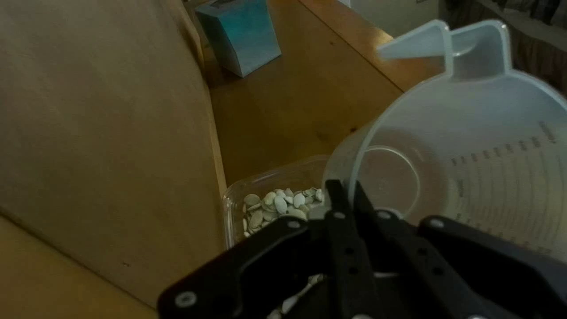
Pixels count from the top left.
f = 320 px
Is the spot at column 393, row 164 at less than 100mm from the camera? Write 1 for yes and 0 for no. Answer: 0
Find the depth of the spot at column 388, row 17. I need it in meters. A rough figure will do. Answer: 2.12m.
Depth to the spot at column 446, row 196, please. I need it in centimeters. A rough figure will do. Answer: 22cm.
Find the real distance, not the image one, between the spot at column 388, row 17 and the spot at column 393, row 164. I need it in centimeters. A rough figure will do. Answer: 219cm.
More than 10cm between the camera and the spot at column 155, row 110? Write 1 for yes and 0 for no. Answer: 1
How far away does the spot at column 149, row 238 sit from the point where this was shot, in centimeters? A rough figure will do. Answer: 20cm.
